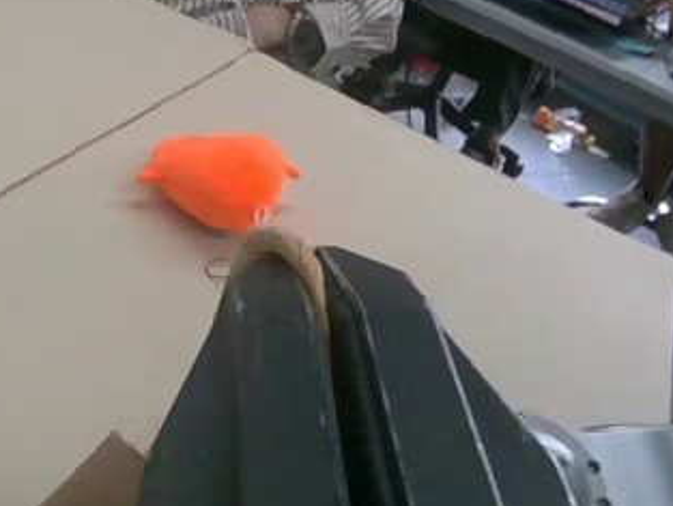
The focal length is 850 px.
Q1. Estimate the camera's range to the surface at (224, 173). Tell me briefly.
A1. 499 millimeters.

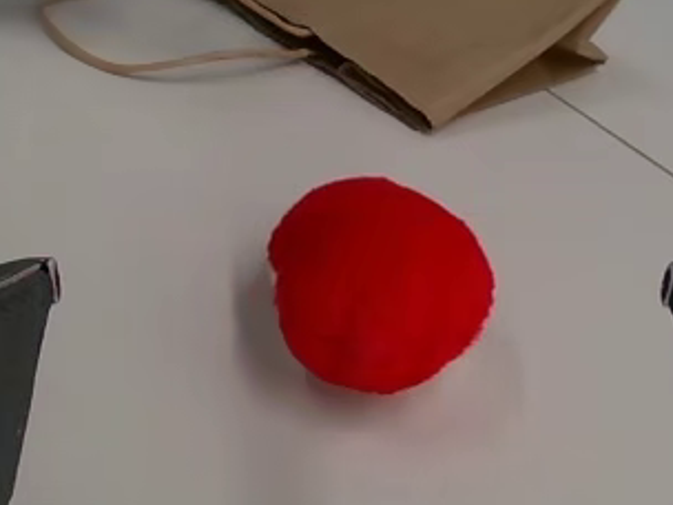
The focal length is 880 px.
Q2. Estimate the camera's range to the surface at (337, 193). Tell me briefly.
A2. 214 millimeters.

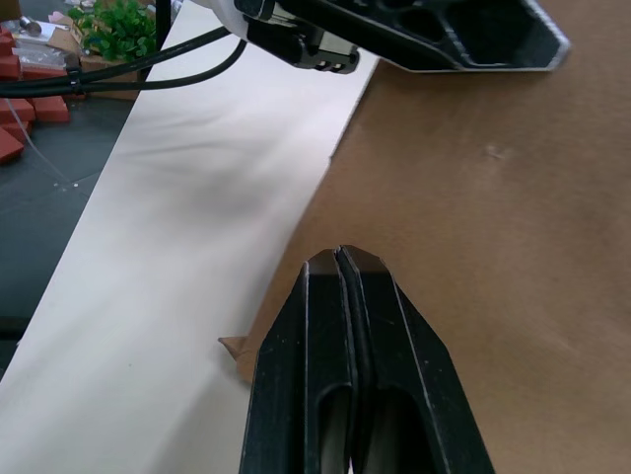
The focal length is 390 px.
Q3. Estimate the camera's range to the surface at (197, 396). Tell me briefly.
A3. 149 millimeters.

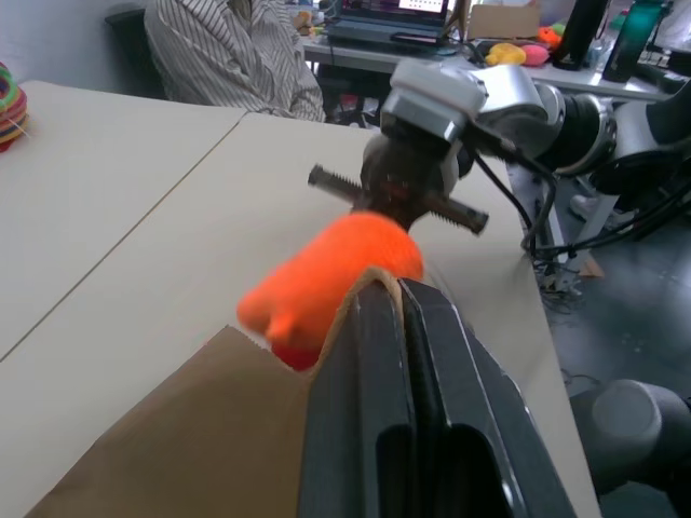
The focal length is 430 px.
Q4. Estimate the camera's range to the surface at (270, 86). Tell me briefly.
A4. 990 millimeters.

